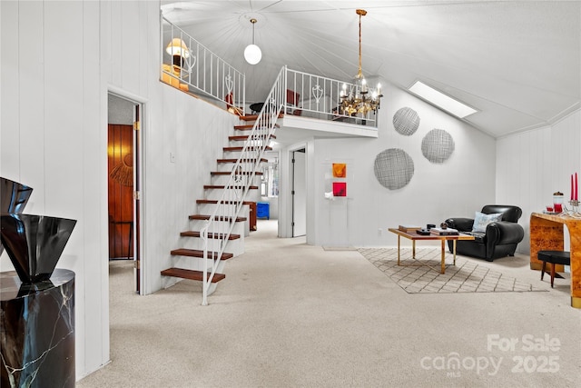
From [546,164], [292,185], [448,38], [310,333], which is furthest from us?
[292,185]

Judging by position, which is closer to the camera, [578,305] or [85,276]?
[85,276]

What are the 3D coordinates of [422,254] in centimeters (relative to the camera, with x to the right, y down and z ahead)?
(234, 108, 554)

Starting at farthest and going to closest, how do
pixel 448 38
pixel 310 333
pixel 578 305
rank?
pixel 448 38
pixel 578 305
pixel 310 333

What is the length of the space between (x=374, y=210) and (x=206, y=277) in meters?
4.15

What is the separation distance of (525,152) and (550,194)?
1.07 m

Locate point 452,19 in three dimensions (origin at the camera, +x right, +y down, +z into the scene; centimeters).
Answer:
(184, -198, 354)

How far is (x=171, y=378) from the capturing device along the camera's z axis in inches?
75.3

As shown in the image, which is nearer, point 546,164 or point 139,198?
point 139,198

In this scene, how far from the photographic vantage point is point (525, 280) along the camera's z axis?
157 inches

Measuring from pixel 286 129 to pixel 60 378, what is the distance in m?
5.02

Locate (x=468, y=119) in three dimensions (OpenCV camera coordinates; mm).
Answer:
(3564, -1487, 6238)

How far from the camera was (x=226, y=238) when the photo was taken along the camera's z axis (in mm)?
3568

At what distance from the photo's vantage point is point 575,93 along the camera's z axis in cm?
389

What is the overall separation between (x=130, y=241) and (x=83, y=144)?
339 cm

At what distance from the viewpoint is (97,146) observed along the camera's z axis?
2.13m

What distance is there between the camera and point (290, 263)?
4.97m

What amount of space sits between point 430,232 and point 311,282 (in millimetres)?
1976

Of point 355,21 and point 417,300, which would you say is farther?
point 355,21

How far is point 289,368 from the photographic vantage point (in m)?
2.02

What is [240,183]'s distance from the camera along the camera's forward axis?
443cm

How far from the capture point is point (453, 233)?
438 cm

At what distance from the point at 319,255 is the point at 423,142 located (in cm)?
327
